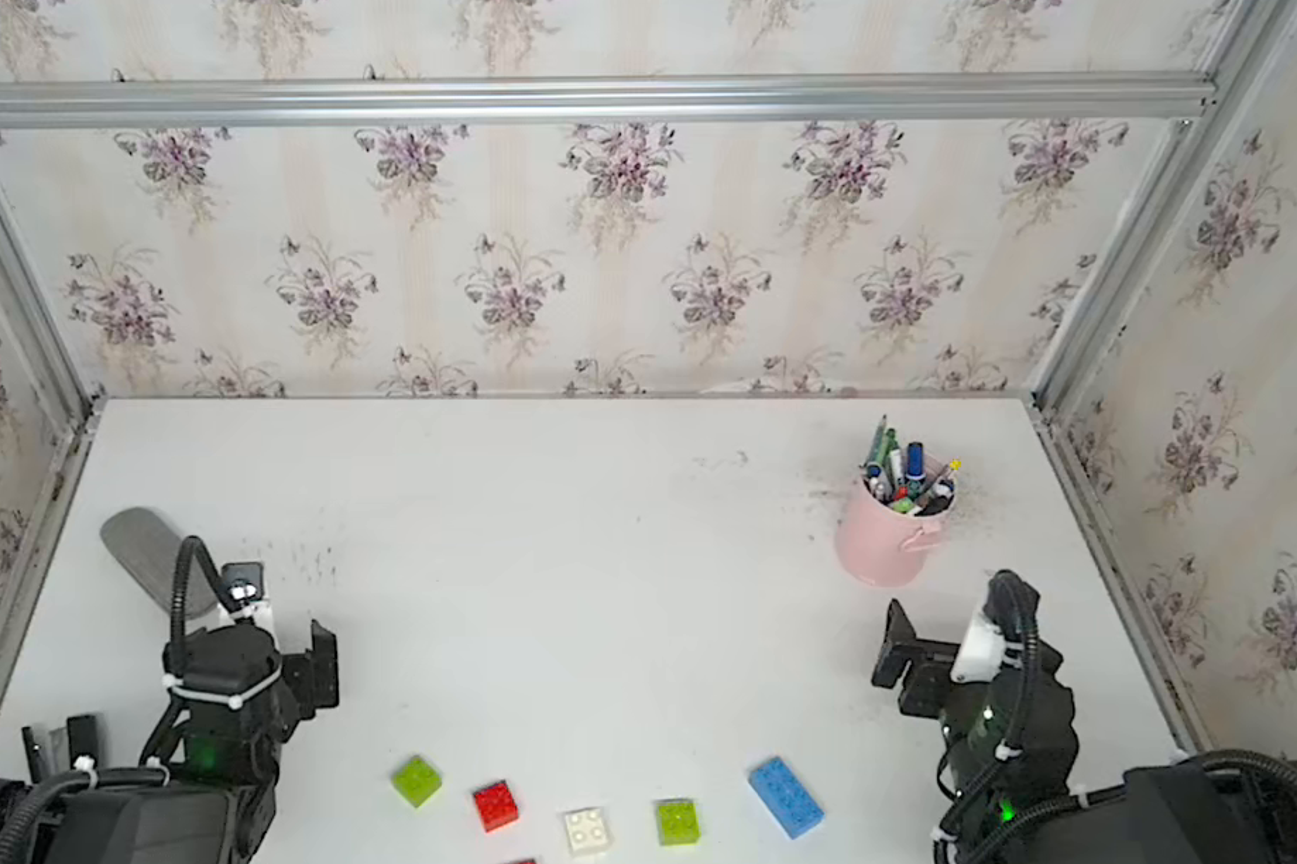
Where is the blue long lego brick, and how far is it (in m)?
(795, 808), 0.895 m
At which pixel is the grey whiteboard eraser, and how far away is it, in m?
(139, 537), 1.047 m
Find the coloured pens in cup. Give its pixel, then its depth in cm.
(896, 473), 102.7 cm
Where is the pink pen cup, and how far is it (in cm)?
(878, 542), 99.1 cm
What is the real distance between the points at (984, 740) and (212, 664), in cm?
54.1
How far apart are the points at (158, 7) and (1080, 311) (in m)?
1.013
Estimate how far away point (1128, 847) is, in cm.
56.8
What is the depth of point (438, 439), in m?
1.216
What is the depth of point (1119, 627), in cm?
103.2
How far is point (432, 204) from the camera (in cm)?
107.4
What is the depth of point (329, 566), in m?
1.067
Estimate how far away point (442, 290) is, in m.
1.154
